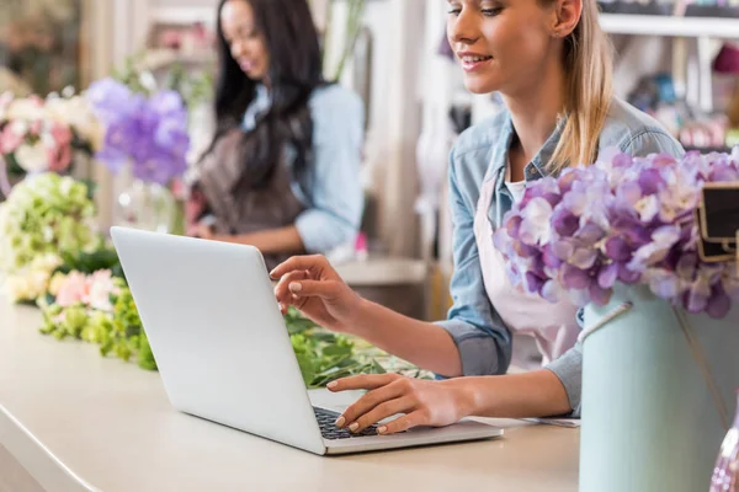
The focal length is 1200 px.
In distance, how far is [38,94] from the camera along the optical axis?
185 inches

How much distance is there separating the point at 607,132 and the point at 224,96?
2.03 metres

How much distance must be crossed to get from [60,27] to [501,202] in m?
3.42

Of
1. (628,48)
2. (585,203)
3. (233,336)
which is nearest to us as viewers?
(585,203)

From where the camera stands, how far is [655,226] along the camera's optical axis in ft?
2.99

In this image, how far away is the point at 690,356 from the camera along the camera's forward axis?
976 mm

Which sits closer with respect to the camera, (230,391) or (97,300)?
(230,391)

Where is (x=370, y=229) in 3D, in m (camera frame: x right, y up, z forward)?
(0.00, 0.07, 4.73)

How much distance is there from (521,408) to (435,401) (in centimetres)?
16

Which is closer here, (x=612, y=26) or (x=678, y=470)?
(x=678, y=470)

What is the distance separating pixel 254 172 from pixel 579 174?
238 cm

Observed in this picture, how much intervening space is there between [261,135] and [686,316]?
7.91ft

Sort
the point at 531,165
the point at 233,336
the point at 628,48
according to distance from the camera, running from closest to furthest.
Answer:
the point at 233,336, the point at 531,165, the point at 628,48

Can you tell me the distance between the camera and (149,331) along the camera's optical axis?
1.45m

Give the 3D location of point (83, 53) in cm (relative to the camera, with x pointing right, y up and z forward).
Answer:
(-113, 76, 474)

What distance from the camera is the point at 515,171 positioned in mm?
1735

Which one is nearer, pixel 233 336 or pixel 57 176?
pixel 233 336

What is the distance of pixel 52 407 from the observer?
1484 mm

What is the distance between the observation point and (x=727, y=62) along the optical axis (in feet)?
13.1

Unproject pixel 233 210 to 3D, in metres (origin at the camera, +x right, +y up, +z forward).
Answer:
(-0.38, 0.10, 3.38)

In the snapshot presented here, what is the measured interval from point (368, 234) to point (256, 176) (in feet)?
4.85

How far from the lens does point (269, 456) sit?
1217 millimetres

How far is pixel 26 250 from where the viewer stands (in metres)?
2.57
